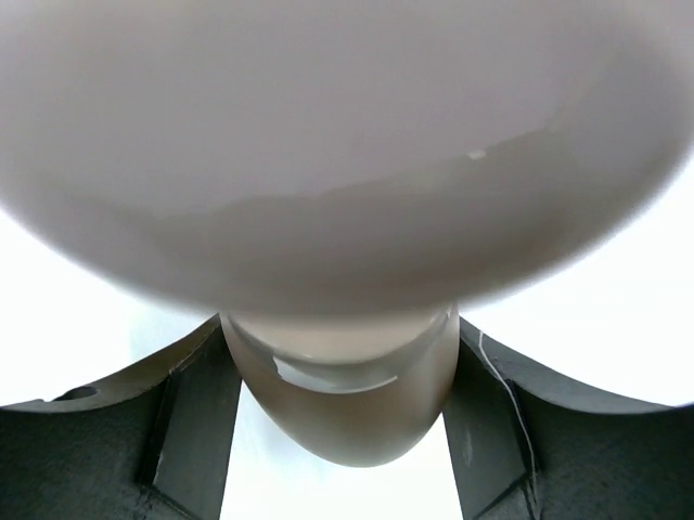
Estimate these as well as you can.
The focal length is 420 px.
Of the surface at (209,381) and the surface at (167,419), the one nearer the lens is the surface at (167,419).
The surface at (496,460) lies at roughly 8.4 centimetres from the camera.
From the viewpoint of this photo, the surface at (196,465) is 9.2 centimetres away.
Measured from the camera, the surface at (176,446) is 8.1 centimetres away.
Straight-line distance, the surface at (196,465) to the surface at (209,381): 1.8 centimetres.
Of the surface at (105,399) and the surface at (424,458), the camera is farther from the surface at (424,458).
